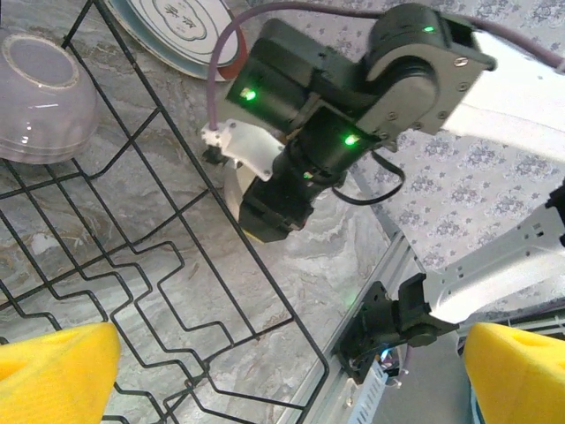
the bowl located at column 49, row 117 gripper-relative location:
Left 7.6in; up 0.9in; forward 8.2in.
